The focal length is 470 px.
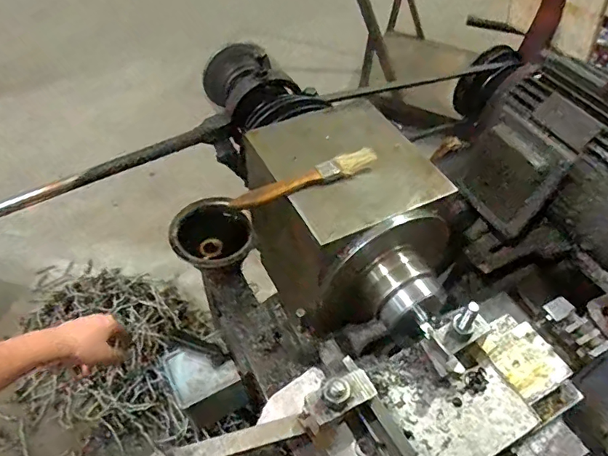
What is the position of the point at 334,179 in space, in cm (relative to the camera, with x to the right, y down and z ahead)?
(3.0, -4.7, 45.1)

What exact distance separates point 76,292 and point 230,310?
35.22 inches

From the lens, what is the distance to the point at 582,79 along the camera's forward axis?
60.0 centimetres

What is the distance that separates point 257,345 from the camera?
0.69m

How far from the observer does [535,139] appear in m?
0.57

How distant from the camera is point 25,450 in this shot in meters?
1.25

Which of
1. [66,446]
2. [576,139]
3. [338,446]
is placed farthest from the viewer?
[66,446]

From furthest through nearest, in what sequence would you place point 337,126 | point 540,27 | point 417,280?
point 540,27
point 337,126
point 417,280

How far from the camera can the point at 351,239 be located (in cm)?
42.2

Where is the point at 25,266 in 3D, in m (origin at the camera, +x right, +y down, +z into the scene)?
(-0.964, 0.133, 1.662)

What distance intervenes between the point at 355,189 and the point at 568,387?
30.3 cm

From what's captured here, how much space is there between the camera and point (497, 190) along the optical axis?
0.61 m

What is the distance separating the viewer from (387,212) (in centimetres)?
42.8

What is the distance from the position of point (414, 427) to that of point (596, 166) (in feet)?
1.28

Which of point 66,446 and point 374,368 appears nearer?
point 374,368

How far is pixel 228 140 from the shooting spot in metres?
0.63

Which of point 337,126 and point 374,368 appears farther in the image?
point 337,126

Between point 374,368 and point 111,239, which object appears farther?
point 111,239

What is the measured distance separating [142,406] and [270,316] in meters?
0.78

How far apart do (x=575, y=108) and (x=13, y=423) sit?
4.806 feet

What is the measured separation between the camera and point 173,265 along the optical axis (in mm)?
1629

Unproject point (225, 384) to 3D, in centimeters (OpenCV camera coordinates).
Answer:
(-11.1, 22.3, 68.0)

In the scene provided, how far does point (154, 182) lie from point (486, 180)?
156.9 cm
